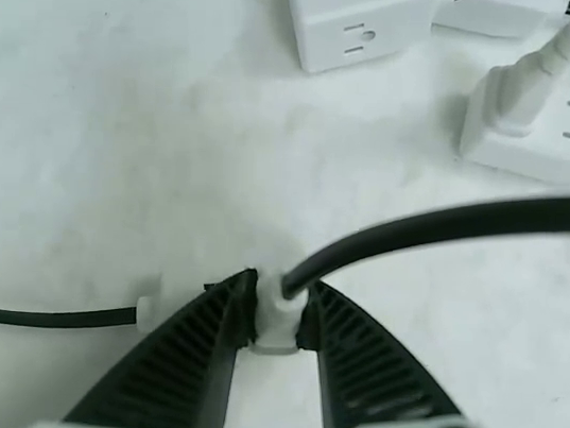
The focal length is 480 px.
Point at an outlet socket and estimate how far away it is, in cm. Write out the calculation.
Position in the image: (360, 18)
Edges: (293, 24), (430, 24)
Apparent size = 430 - 293 = 137 px
Physical size ≈ 5.0 cm
Distance from the camera = focal length × physical size / apparent size = 480 × 5.0 / 137 = 17.5 cm
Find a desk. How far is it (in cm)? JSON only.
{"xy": [80, 135], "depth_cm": 17.6}
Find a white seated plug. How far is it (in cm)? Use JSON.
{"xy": [514, 88], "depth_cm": 15.0}
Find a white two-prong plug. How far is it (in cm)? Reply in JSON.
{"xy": [275, 334], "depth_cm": 13.0}
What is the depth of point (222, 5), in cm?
19.2
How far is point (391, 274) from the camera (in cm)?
16.7
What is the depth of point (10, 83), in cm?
18.0
